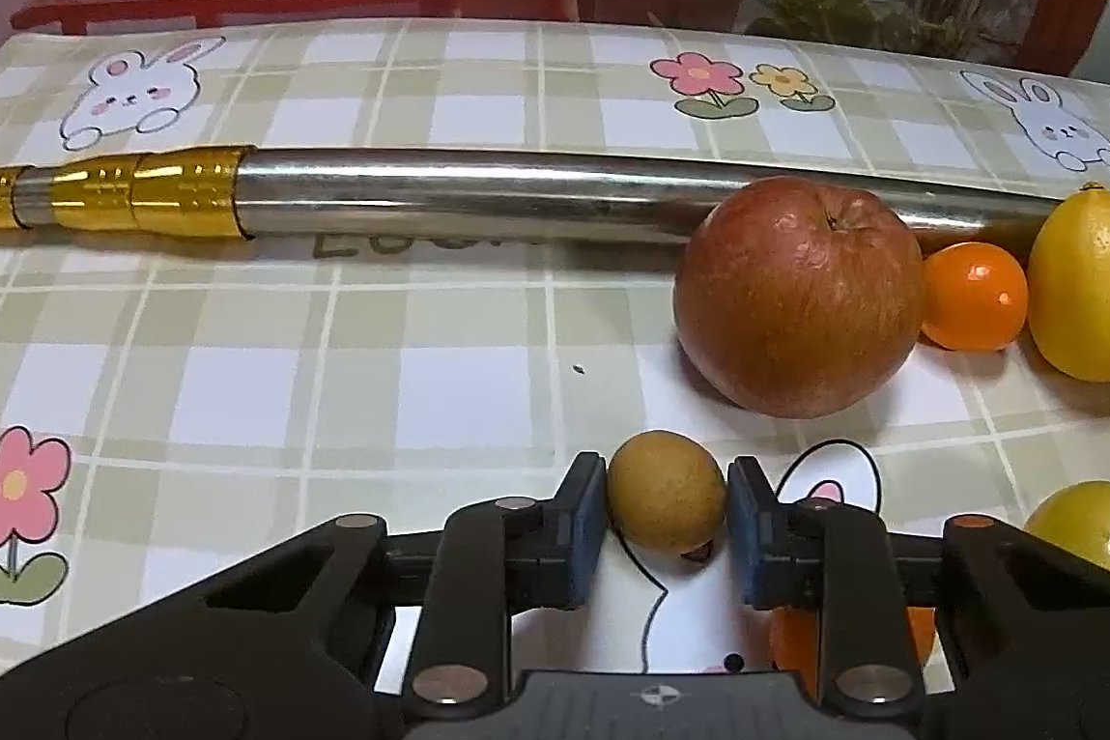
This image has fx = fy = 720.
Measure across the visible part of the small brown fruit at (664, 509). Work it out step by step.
Physical span ~ 2.7 cm
Endpoints: (661, 559), (670, 432)
Span in pixels = sqrt((670 - 661)**2 + (559 - 432)**2) = 127 px
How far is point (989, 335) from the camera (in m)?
0.198
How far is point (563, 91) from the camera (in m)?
0.268
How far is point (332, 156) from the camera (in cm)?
18.8
